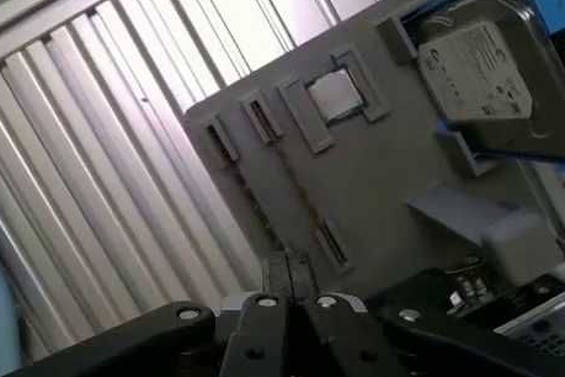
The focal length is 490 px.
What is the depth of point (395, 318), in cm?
10.7
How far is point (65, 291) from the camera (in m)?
0.378
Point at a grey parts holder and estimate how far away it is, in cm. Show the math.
Pixel: (316, 147)
Edges: (243, 227), (438, 119)
Size in the image = √((438 − 243)² + (227 − 119)²) = 223 px
True size ≈ 16.9 cm
Distance from the camera = focal length × true size ÷ size in the image = 490 × 16.9 ÷ 223 = 37.1 cm
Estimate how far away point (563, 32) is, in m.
0.220
